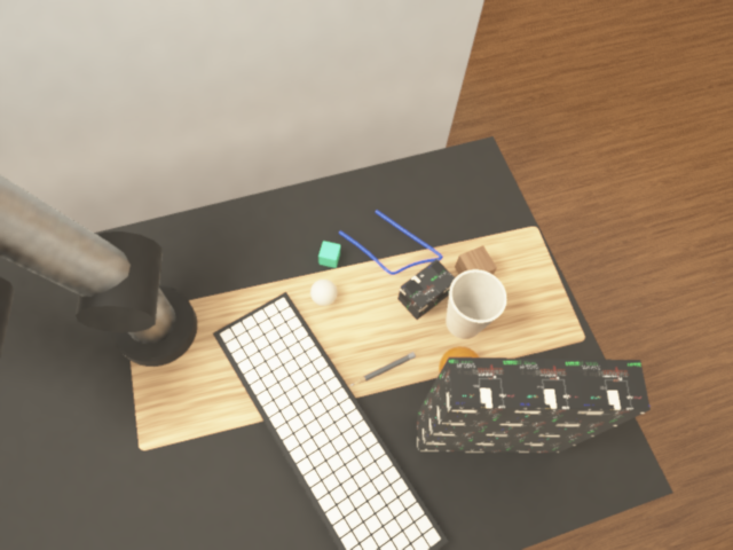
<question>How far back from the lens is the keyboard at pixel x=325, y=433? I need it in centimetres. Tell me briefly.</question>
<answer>The camera is 84.8cm from the keyboard at pixel x=325, y=433.</answer>
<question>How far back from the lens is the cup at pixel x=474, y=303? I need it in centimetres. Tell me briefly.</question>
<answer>The camera is 93.5cm from the cup at pixel x=474, y=303.</answer>
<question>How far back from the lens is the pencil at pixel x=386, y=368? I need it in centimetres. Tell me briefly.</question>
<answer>The camera is 89.8cm from the pencil at pixel x=386, y=368.</answer>
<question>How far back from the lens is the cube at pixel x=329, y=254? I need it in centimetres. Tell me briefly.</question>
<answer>The camera is 95.4cm from the cube at pixel x=329, y=254.</answer>
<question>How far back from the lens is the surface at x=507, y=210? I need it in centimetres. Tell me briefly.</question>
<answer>The camera is 103.9cm from the surface at x=507, y=210.</answer>
